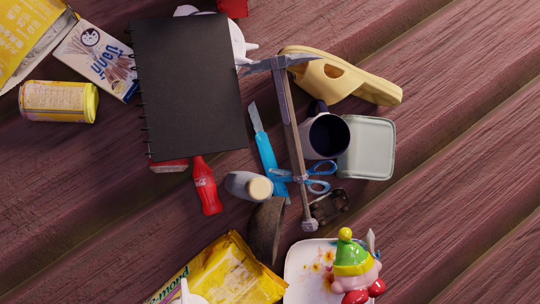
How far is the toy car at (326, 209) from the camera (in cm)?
75.1
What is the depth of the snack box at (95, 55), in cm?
65.4
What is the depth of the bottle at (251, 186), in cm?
65.5
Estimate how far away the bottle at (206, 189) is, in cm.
69.9
